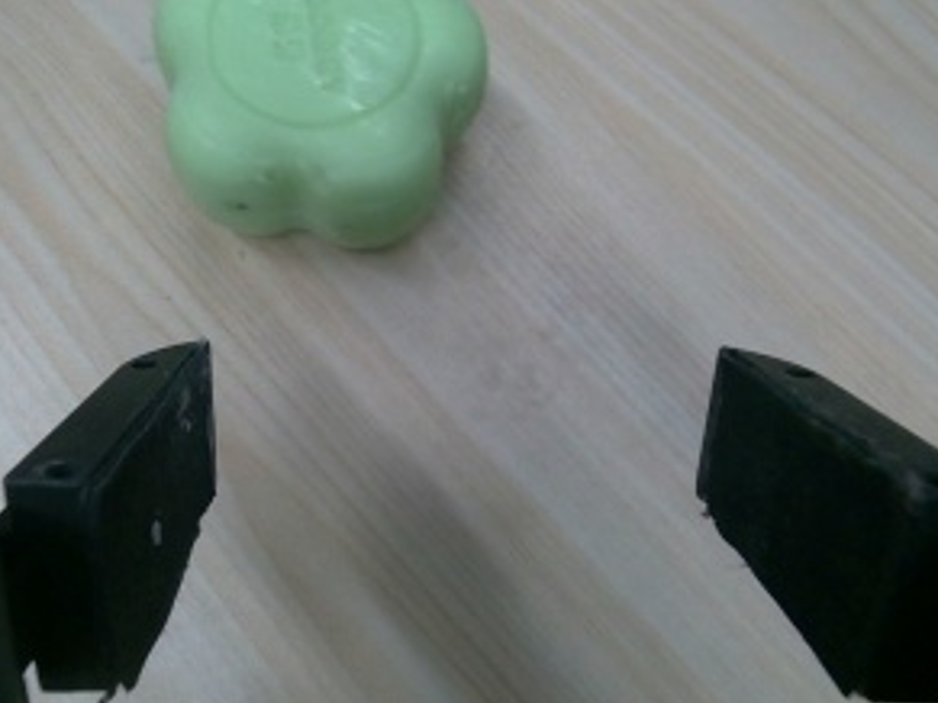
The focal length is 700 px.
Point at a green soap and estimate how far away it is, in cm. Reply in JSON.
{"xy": [320, 49], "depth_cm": 12.5}
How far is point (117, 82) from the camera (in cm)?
16.2
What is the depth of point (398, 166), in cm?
12.3
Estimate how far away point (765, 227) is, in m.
0.162
